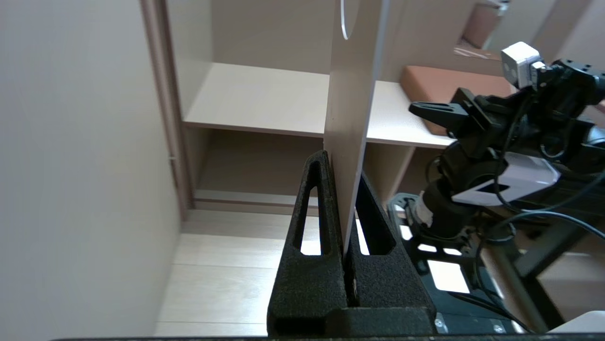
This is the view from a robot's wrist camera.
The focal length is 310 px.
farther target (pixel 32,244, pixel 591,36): pixel 591,36
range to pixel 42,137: 40.1 cm
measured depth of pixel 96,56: 51.6 cm
